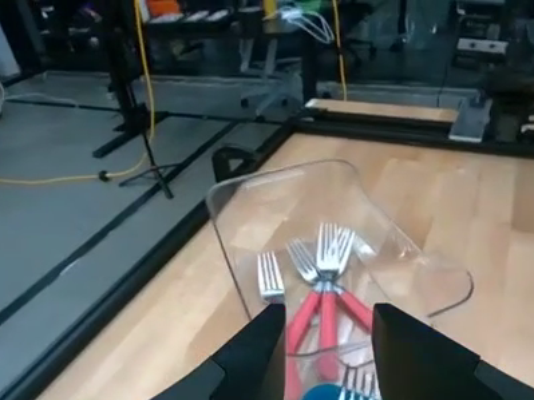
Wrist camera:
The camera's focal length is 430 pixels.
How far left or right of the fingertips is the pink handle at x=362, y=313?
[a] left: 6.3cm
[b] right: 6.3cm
[b] right: 6.3cm
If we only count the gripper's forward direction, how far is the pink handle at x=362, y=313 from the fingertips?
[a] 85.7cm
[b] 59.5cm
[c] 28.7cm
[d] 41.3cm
[c] 28.7cm
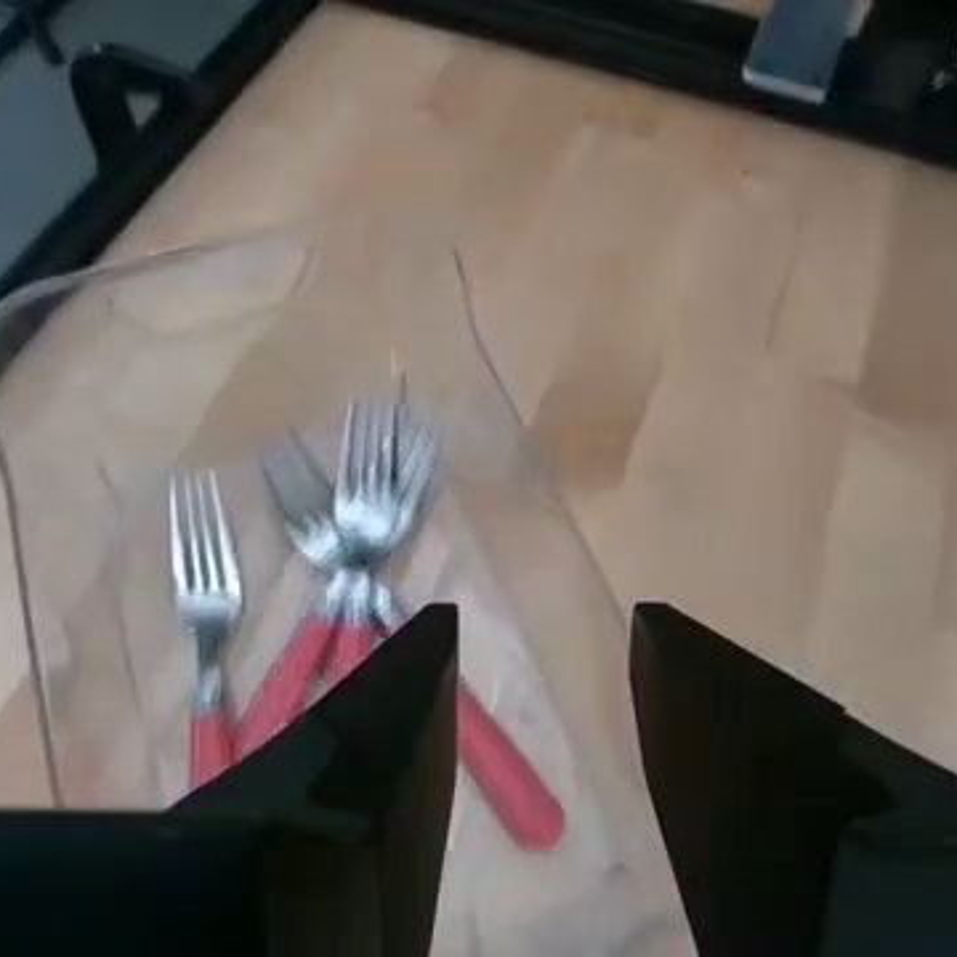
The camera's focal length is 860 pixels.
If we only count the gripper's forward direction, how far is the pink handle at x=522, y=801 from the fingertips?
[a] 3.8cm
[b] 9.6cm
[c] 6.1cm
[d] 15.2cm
[d] 15.2cm
